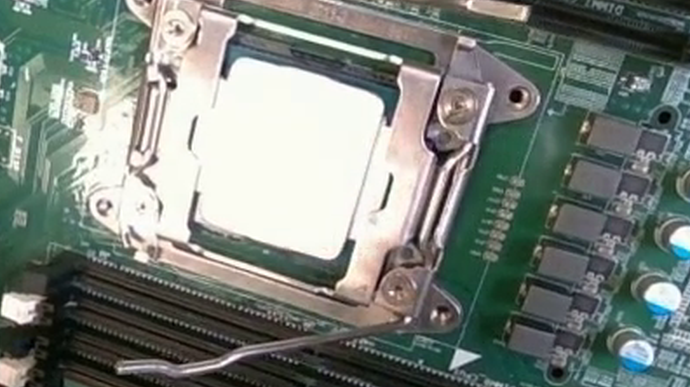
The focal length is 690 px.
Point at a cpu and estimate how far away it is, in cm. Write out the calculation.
Position in the image: (286, 156)
Edge pixels: (256, 239), (311, 72)
Apparent span = √((311 - 256)² + (239 - 72)²) = 176 px
True span ≈ 4.3 cm
Depth = focal length × true span / apparent span = 690 × 4.3 / 176 = 16.9 cm
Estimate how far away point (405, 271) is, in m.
0.169
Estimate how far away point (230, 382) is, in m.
0.191
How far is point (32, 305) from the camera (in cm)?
18.1
